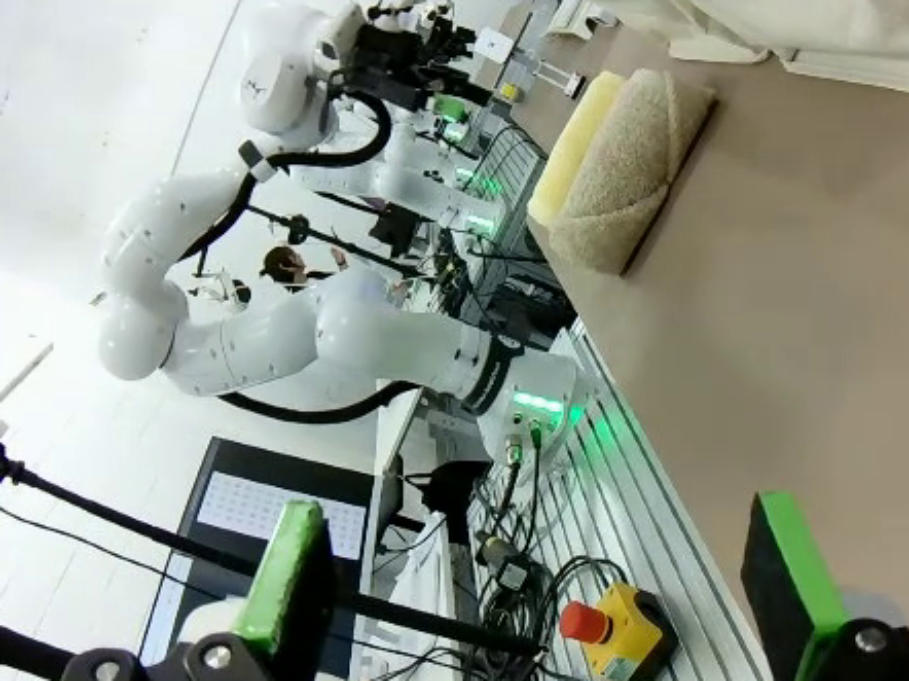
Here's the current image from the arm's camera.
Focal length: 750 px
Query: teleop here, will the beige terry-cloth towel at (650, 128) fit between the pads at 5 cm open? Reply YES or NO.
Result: NO
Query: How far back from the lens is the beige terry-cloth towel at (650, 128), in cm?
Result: Approx. 69.6 cm
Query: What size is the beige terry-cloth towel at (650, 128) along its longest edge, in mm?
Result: Approx. 202 mm
